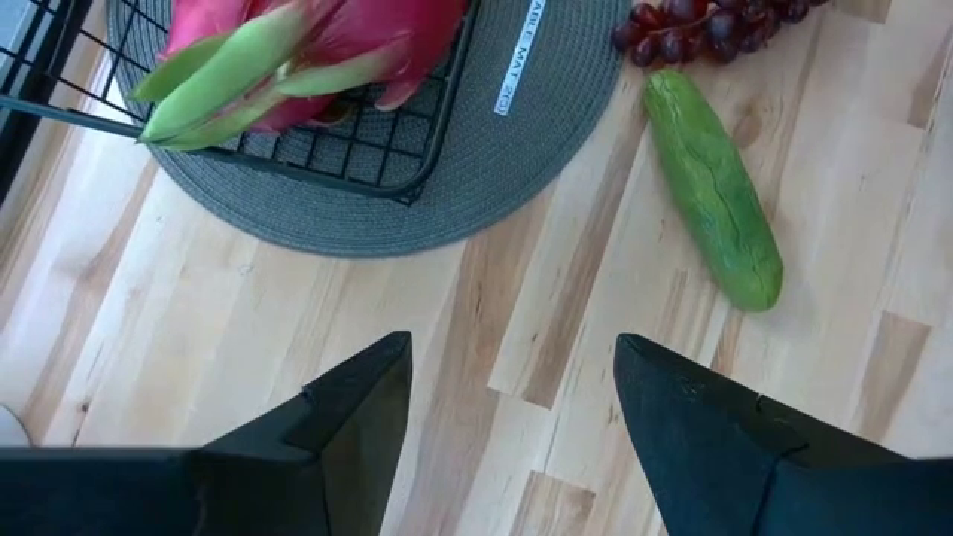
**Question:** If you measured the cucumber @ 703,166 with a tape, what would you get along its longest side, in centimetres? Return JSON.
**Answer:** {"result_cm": 16.2}

